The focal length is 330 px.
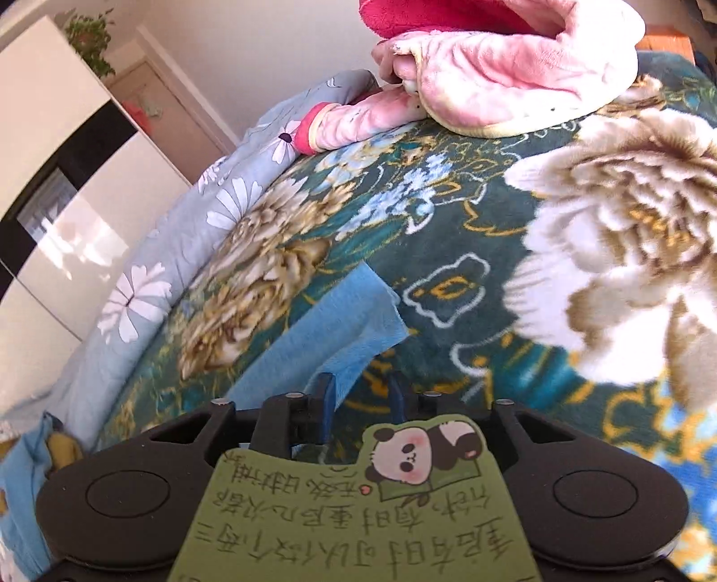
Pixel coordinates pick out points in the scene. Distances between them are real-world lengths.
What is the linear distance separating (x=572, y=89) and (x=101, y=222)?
6.222 ft

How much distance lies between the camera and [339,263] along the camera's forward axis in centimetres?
28.3

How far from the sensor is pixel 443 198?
0.835 ft

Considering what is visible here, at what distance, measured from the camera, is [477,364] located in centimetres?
15.0

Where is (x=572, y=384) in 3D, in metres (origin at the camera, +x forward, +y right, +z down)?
(0.116, 0.086, 0.035)

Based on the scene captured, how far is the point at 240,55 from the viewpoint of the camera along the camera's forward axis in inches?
76.47

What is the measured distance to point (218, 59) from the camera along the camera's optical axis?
2.058m

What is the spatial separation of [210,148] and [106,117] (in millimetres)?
1880

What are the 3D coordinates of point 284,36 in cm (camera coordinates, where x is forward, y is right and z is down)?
(166.6, -52.8, -173.7)

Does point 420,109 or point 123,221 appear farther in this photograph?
point 123,221

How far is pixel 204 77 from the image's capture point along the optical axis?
232.3cm

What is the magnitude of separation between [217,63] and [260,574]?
10.352 ft

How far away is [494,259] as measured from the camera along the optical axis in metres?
0.184

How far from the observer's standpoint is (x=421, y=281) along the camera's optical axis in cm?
21.0

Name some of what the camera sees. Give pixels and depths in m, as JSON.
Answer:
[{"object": "like card", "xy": [354, 505], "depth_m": 0.047}]

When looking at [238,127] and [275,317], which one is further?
[238,127]

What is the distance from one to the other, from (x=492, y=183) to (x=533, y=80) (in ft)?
0.357

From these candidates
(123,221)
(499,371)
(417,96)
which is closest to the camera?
(499,371)
